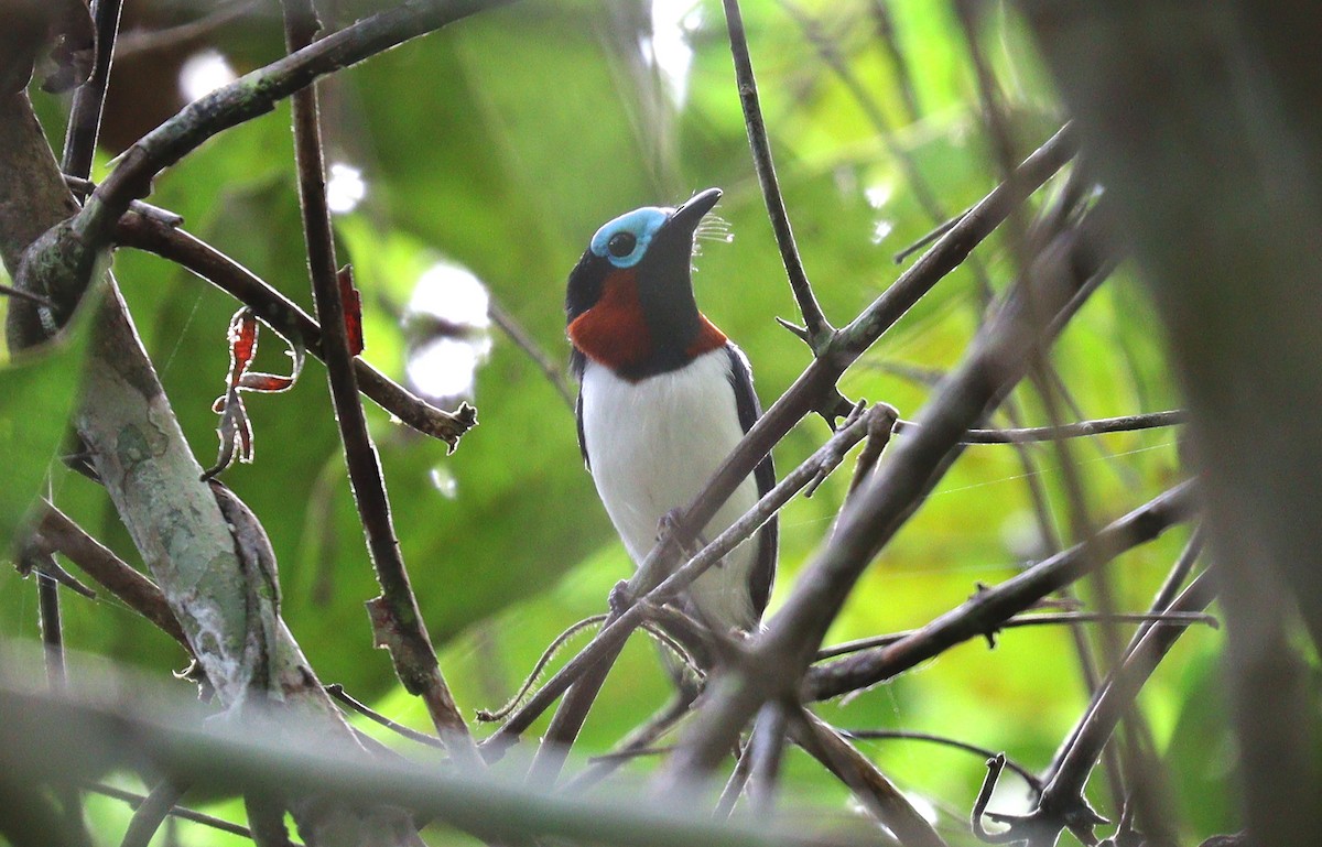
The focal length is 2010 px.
Measured from the camera, the thin twig at (1027, 620) is 46.9 cm away.
As for the bird's perch branch at (804, 402) and the bare branch at (888, 500), the farther away is the bird's perch branch.
